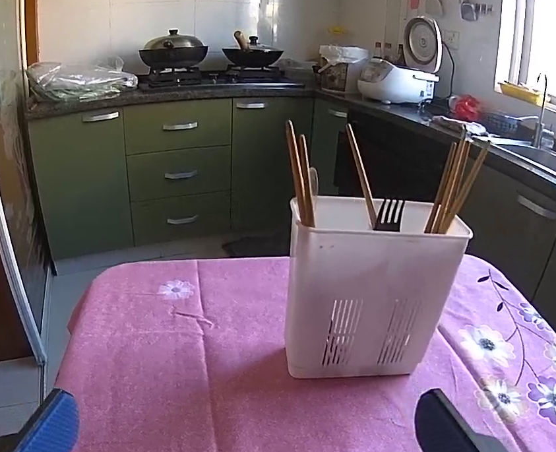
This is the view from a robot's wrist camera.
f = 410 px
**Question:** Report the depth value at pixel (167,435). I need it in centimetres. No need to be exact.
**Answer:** 29 centimetres, roughly.

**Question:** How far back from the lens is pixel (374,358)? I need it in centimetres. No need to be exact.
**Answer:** Around 35 centimetres.

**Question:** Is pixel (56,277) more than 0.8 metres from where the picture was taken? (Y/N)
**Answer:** Y

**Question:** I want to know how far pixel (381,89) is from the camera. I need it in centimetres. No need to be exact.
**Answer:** Somewhere near 153 centimetres.

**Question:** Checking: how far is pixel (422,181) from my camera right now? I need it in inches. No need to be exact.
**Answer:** Somewhere near 50 inches.

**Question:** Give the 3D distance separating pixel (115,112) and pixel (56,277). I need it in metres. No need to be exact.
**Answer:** The distance is about 0.80 metres.

